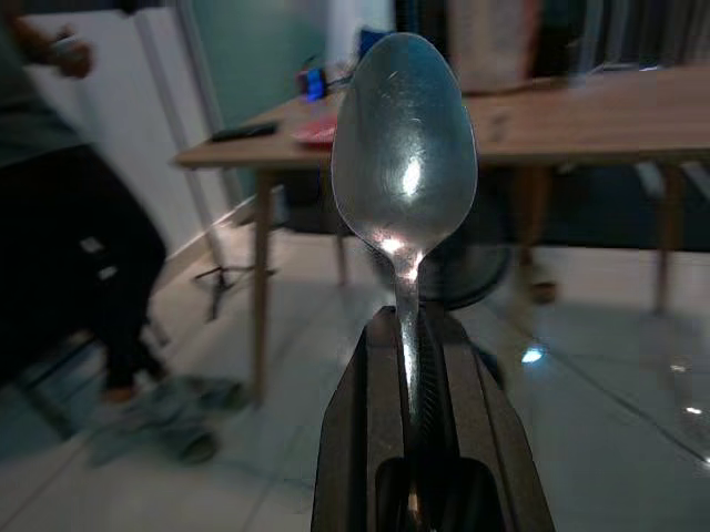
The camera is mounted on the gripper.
Input: Where in the image can you see a shiny metal spoon?
Output: (405,155)
Input: What is the depth value of pixel (379,394) (centimeters)?
Output: 7.4
Input: In terms of distance from the camera, does pixel (450,176) exceed pixel (442,364)? (yes/no)
Output: yes
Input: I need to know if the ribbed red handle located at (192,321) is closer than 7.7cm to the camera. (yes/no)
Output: no ribbed red handle in view
